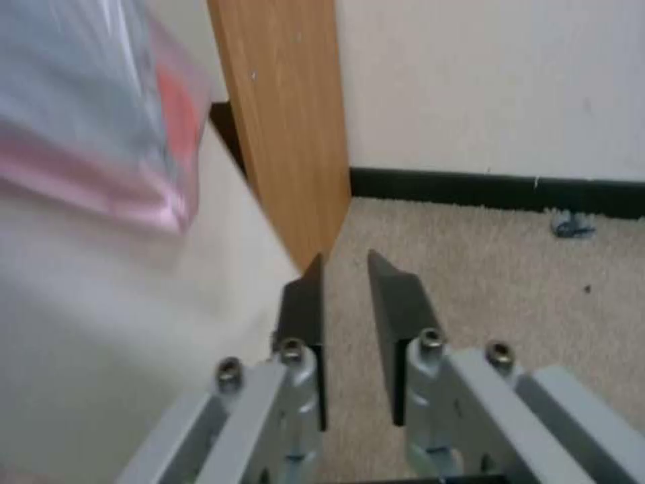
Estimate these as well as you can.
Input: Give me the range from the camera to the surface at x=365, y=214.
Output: about 26.3 in
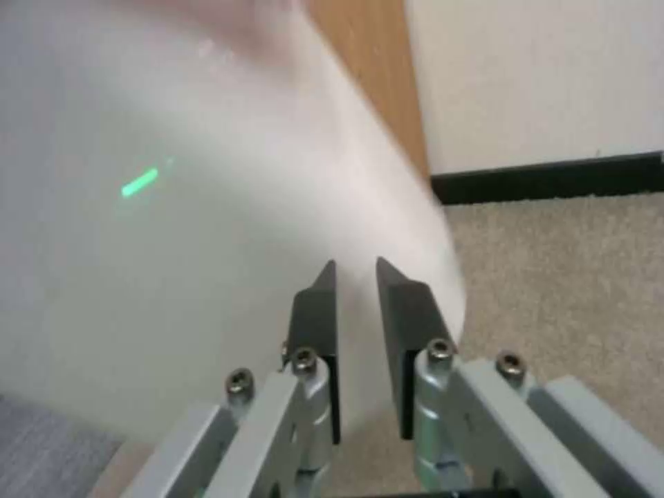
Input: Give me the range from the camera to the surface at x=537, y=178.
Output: about 23.5 in
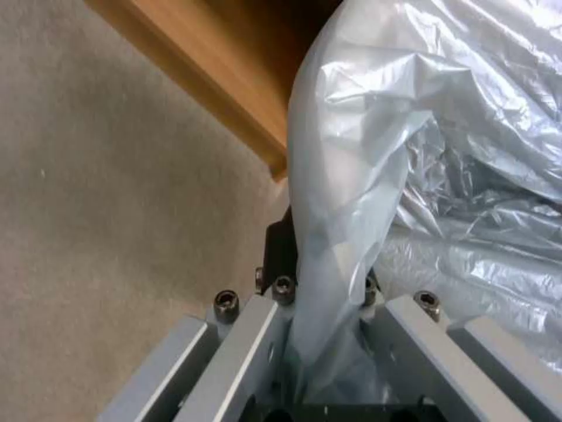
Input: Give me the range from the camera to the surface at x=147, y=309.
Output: about 14.0 in
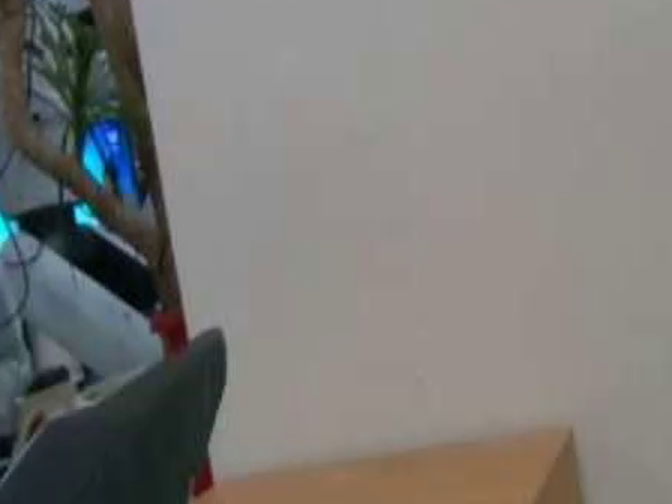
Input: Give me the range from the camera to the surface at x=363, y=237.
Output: about 30.0 in
